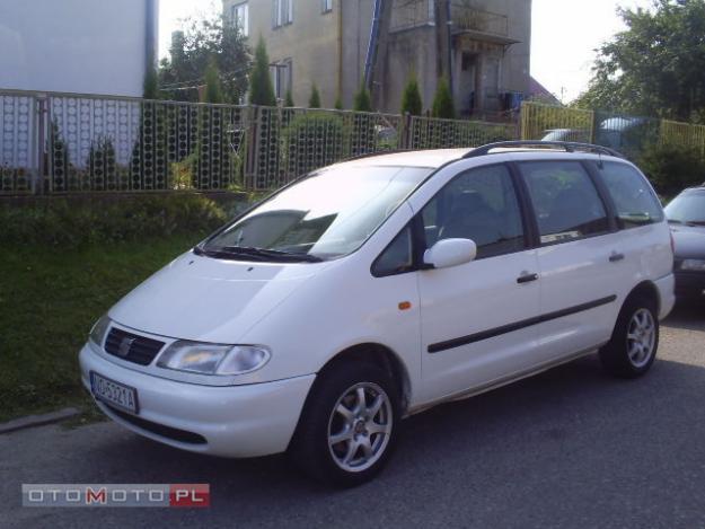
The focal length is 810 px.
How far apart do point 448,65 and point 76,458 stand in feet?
63.3

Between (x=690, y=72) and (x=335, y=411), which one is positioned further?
(x=690, y=72)

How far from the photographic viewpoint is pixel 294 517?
405cm

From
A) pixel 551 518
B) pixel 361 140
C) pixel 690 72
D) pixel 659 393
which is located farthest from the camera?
pixel 690 72

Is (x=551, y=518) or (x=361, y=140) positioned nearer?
(x=551, y=518)

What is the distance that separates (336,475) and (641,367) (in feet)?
10.9

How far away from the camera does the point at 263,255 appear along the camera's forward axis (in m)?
4.82

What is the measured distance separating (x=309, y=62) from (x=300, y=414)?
1092 inches

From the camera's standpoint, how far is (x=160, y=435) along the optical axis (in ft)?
13.8

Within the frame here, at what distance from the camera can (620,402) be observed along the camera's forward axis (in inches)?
233

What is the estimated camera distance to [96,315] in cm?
693

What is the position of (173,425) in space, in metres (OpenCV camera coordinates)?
(-0.90, 0.81, 4.04)

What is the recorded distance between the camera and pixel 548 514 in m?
4.05

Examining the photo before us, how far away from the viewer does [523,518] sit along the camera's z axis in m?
4.02

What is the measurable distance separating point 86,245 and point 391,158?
3.71 metres

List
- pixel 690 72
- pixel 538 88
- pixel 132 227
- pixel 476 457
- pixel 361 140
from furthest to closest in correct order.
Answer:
pixel 538 88
pixel 690 72
pixel 361 140
pixel 132 227
pixel 476 457

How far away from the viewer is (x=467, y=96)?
103 feet

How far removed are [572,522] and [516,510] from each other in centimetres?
29

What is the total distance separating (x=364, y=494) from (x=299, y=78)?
92.7 ft

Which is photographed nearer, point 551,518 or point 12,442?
point 551,518

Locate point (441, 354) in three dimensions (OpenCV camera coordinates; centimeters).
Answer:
(53, 53, 476)

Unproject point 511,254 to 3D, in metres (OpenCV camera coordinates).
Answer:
(1.04, -0.07, 5.27)

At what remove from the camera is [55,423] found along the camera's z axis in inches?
216
